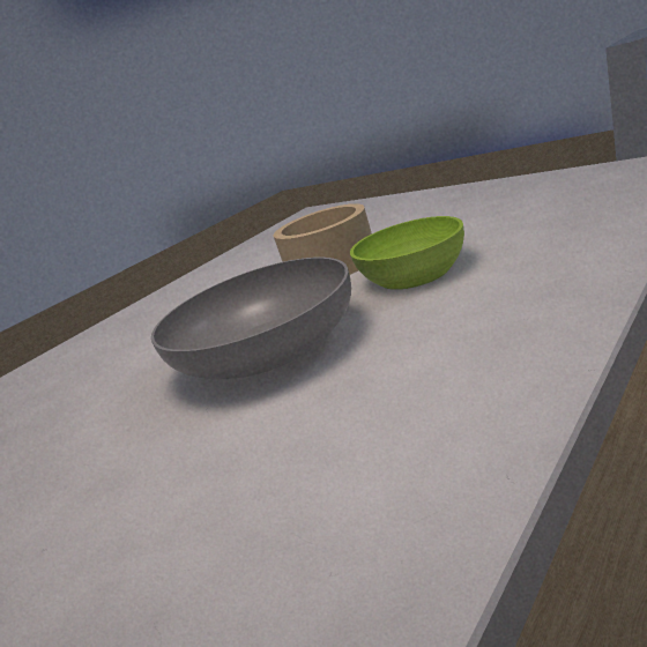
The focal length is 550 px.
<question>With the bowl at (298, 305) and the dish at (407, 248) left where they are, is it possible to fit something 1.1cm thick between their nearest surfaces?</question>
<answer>Yes</answer>
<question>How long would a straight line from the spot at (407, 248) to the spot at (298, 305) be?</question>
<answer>11.6cm</answer>
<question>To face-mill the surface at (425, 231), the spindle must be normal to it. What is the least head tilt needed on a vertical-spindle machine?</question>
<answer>73 degrees</answer>
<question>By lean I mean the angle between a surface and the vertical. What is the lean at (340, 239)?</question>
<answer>0 degrees</answer>
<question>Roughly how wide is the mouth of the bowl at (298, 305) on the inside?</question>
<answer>14.3cm</answer>
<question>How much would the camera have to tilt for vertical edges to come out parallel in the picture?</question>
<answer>22 degrees</answer>
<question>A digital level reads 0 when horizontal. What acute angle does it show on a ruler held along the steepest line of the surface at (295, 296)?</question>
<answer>41 degrees</answer>
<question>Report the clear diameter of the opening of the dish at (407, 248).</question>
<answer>8.8cm</answer>
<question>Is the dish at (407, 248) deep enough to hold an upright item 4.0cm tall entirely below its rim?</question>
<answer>No</answer>
